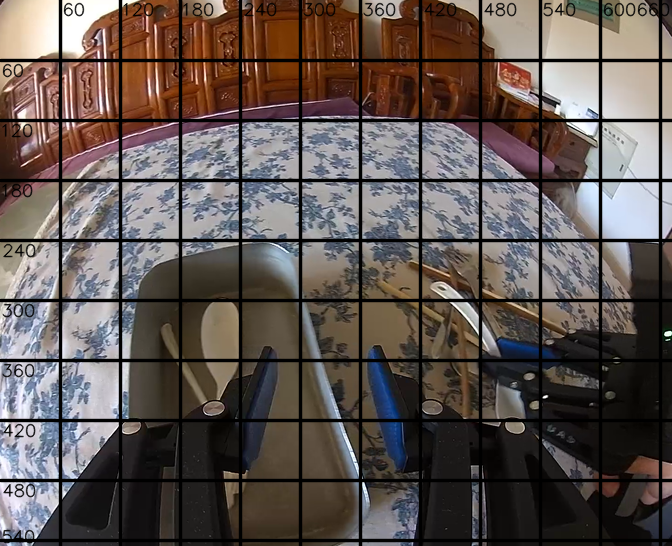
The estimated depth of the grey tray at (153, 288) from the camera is 18.8 cm.
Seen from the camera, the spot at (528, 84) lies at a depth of 114.9 cm.
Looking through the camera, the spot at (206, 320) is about 19.8 cm away.
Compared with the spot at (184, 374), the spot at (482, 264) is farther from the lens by 11.7 cm.
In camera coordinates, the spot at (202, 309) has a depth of 22.7 cm.
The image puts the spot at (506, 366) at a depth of 16.8 cm.
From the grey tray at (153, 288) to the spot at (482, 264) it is 32.7 cm.
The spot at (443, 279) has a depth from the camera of 27.0 cm.
